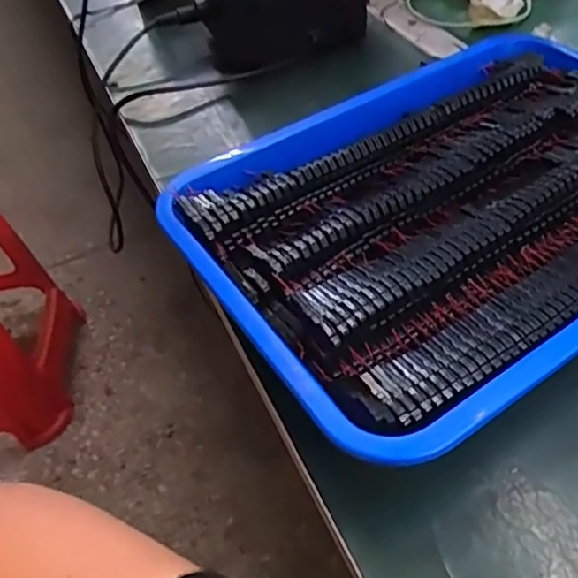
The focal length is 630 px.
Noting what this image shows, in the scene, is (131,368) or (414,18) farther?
(131,368)

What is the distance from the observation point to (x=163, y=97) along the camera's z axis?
587 millimetres

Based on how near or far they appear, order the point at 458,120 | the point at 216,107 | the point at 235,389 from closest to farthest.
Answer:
the point at 458,120 < the point at 216,107 < the point at 235,389

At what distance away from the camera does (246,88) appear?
612 mm

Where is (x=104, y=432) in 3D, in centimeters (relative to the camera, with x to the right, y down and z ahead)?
(-36.3, 28.5, 130.1)

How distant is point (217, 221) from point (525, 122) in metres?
0.226

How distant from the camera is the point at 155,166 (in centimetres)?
54.9

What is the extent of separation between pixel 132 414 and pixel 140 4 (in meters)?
0.804

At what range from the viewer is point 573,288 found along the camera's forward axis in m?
0.343

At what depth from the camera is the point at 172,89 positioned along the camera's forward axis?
610 millimetres

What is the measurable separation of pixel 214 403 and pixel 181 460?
12.2 centimetres

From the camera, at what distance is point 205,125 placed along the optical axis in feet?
1.852

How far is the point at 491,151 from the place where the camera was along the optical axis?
0.410 meters

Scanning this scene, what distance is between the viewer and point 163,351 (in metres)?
1.441

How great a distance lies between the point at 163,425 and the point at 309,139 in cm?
93.7

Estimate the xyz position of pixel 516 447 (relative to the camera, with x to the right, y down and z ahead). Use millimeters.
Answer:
(116, 81, 310)

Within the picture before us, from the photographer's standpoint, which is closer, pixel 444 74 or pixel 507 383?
pixel 507 383

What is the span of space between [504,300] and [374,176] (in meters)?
0.140

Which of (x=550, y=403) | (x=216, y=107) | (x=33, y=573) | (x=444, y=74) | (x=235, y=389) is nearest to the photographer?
(x=33, y=573)

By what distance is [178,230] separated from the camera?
1.297 feet

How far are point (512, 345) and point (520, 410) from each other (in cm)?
3.5

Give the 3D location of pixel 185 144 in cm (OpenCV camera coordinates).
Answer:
(-8.8, -12.4, 54.5)

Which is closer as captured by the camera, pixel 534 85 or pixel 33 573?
pixel 33 573
